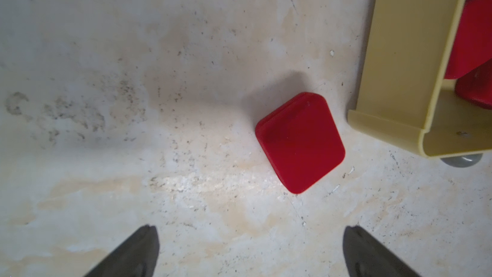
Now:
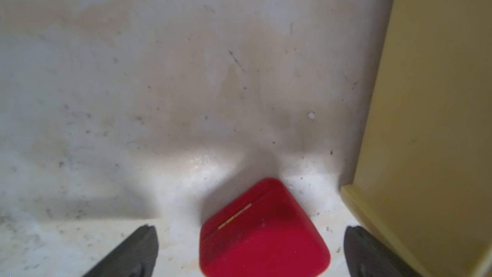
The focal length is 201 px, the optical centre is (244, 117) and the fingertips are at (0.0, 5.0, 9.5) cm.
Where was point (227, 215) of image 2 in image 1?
[276, 113]
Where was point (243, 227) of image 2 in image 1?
[291, 114]
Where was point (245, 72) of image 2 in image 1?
[297, 14]
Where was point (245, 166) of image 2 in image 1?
[289, 81]
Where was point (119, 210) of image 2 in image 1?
[204, 100]
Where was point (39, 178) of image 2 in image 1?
[162, 60]
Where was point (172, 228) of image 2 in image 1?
[234, 126]
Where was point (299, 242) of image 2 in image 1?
[327, 131]
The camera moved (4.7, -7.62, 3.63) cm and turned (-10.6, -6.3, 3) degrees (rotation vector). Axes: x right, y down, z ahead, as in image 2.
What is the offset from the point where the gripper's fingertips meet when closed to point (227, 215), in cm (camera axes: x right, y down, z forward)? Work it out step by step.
Same point in image 1: (276, 113)
Lens distortion: small
Without the rotation = (276, 113) rotated by (10.6, 6.3, -3) degrees = (299, 72)
Parallax in y = 72 - 215 = -143 px
Pixels from centre = 72 - 117 = -45 px
Depth = (focal length × move down - pixels from centre × move ahead) / parallax = (201 × (-7.62) - (-45) × 3.63) / (-143) = (-1531.62 - (-163.35)) / (-143) = -1368.27 / (-143) = 9.6 cm
Right of the camera ≈ -0.8 cm
Down from the camera ≈ 4.3 cm
Offset = (right, down, depth) - fingertips = (-0.8, 4.3, 9.6) - (0.0, 5.0, 9.5) = (-0.8, -0.7, 0.1) cm
Would the fingertips close on that exact spot? yes
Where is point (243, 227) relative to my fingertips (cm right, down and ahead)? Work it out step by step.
Same point in image 1: (291, 114)
Lens distortion: small
Without the rotation = (291, 114) rotated by (10.6, 6.3, -3) degrees = (315, 72)
Parallax in y = 72 - 227 = -155 px
Pixels from centre = 72 - 117 = -45 px
Depth = (focal length × move down - pixels from centre × move ahead) / parallax = (201 × (-7.62) - (-45) × 3.63) / (-155) = (-1531.62 - (-163.35)) / (-155) = -1368.27 / (-155) = 8.8 cm
Right of the camera ≈ 0.0 cm
Down from the camera ≈ 4.5 cm
Offset = (right, down, depth) - fingertips = (0.0, 4.5, 8.8) - (0.0, 5.0, 9.5) = (0.0, -0.5, -0.7) cm
Would the fingertips close on that exact spot? yes
